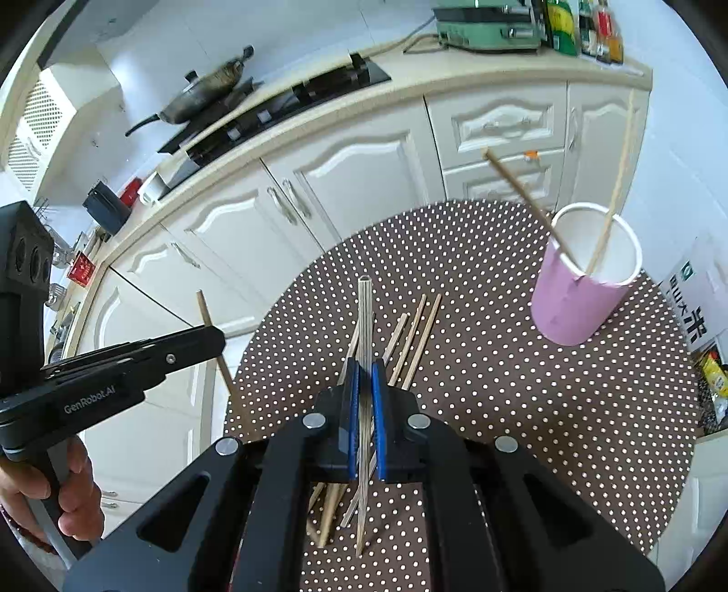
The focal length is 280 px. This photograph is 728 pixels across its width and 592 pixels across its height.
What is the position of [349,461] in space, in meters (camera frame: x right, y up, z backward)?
(-0.004, -0.044, -0.066)

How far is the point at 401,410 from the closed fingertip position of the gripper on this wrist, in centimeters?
4.4

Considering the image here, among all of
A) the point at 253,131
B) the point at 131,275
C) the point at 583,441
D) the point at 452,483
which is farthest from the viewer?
the point at 131,275

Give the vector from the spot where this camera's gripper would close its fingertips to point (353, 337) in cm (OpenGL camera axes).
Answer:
(-1.1, -0.7, -17.1)

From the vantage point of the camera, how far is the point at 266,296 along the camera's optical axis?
3.419 feet

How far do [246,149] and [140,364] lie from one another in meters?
0.617

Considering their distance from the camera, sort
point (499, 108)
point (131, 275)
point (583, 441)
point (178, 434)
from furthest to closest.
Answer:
point (178, 434) > point (131, 275) > point (499, 108) > point (583, 441)

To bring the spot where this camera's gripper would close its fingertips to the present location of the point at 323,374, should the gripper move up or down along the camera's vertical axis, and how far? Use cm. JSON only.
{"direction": "down", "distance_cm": 4.6}

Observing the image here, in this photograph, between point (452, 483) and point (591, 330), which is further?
point (591, 330)

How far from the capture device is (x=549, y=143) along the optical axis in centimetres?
55.9

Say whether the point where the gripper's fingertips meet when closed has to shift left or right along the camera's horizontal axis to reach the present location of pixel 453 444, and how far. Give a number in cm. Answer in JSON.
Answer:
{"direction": "right", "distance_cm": 2.4}

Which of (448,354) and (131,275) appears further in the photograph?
(131,275)

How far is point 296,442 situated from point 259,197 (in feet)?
2.354

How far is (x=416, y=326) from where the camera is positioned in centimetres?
28.1

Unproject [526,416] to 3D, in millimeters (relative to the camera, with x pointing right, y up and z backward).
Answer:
(143, -104, -199)

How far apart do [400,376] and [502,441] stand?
19.9 cm

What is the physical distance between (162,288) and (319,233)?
70.4 cm

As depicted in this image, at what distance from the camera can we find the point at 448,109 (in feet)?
1.665

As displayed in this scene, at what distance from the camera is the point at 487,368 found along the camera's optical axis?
0.773ft

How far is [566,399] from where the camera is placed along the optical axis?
0.626 ft

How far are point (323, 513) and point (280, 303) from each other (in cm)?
26.5

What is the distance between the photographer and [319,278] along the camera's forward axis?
36.4cm

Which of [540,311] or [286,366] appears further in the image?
[286,366]

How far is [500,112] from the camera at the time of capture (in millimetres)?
504

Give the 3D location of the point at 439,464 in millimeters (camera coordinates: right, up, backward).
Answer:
(19, -43, -61)

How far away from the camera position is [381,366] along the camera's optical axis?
0.372 ft

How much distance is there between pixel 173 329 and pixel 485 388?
128.0cm
